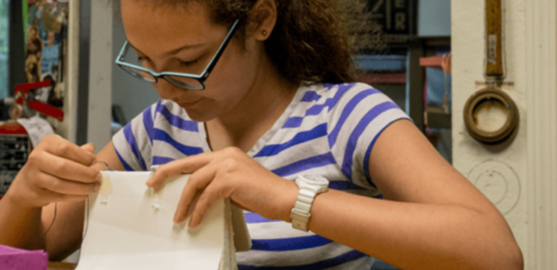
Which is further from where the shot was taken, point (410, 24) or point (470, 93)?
point (410, 24)

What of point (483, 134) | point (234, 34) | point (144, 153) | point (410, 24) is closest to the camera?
point (234, 34)

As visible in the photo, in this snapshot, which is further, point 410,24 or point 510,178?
point 410,24

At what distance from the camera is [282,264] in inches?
41.0

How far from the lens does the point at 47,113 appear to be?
2194 millimetres

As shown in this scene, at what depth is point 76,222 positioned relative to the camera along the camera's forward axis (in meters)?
1.17

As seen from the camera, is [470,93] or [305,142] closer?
[305,142]

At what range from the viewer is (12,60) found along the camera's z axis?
5.57m

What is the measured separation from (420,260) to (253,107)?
0.46 metres

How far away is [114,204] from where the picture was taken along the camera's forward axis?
92 cm

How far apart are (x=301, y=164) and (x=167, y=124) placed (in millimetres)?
306

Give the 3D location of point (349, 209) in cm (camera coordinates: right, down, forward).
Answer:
(9, 10, 85)

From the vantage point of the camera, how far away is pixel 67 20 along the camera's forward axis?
218 cm

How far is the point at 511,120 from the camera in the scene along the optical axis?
1.93 m

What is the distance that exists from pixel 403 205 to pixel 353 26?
57 centimetres

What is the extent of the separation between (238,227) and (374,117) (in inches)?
11.1

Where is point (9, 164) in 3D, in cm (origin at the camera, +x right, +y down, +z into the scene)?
(-90, 10, 213)

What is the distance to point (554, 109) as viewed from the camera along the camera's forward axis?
193 cm

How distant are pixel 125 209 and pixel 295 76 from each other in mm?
444

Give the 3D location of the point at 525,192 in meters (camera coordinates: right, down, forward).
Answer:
(0.76, 0.18, 1.97)

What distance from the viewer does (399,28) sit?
4.38 meters

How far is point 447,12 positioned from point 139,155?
3.86 m

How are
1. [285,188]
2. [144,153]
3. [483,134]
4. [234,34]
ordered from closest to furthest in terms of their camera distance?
1. [285,188]
2. [234,34]
3. [144,153]
4. [483,134]
